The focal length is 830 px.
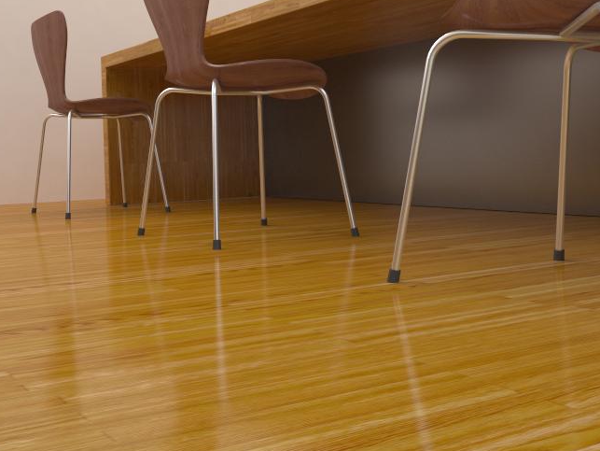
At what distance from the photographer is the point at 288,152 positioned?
3506 millimetres

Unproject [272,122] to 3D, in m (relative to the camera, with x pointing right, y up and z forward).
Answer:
(-0.12, 0.45, 3.60)

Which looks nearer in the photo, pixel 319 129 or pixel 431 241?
pixel 431 241

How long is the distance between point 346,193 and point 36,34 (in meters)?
1.51

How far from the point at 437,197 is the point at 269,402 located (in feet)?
7.13

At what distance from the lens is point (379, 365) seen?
774 millimetres

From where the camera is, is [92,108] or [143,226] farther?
[92,108]

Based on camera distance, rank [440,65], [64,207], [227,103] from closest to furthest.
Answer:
[440,65]
[64,207]
[227,103]

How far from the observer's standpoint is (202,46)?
179 centimetres

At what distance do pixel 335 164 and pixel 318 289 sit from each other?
207 cm

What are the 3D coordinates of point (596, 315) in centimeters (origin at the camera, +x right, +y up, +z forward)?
(34, -10, 98)

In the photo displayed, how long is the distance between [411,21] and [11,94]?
2054 mm

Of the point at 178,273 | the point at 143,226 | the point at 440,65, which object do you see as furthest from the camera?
the point at 440,65

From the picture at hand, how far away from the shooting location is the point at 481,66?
8.40 feet

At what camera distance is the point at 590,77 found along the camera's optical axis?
7.37 feet

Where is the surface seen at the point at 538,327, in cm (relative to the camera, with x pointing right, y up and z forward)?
(26, -11, 92)

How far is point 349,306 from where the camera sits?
3.48ft

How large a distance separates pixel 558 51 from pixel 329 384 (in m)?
1.86

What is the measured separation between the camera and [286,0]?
6.97 feet

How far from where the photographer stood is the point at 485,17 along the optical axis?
3.70 feet

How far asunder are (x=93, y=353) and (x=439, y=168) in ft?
6.73

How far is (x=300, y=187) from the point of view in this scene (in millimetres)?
3453

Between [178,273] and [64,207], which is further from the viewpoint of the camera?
[64,207]
